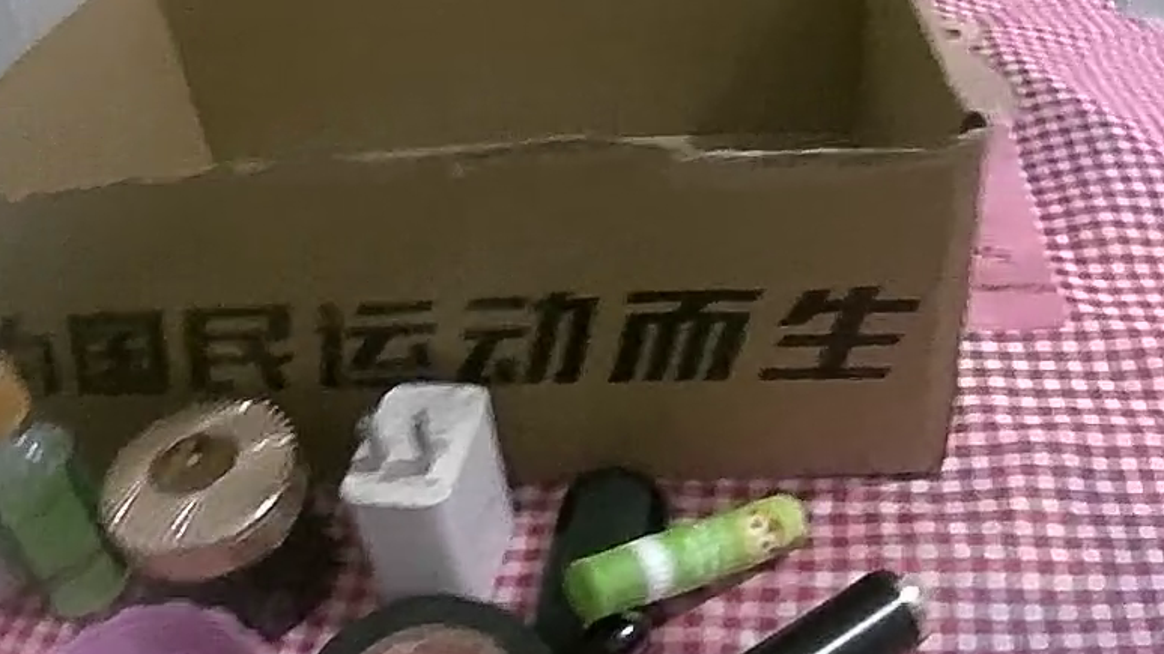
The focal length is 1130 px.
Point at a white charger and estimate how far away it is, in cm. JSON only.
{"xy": [423, 490], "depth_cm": 27.5}
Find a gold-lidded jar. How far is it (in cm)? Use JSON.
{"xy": [200, 490], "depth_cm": 28.1}
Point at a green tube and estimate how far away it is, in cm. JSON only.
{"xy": [689, 554], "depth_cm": 28.3}
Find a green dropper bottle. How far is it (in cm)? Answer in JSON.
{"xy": [32, 483], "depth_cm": 27.8}
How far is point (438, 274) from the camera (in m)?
0.284
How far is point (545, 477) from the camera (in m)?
0.337
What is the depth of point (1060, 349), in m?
0.368
